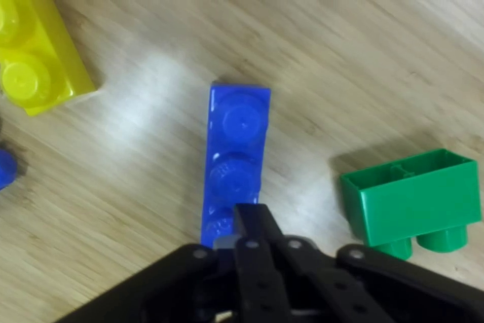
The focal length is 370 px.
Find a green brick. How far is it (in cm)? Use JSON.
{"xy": [411, 196], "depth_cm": 21.0}
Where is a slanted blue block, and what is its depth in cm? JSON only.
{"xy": [239, 103], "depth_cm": 18.2}
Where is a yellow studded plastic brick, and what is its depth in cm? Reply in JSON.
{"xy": [16, 26], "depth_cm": 18.1}
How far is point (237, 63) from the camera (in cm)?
22.5
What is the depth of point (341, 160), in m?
0.240
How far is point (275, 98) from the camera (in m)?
0.230
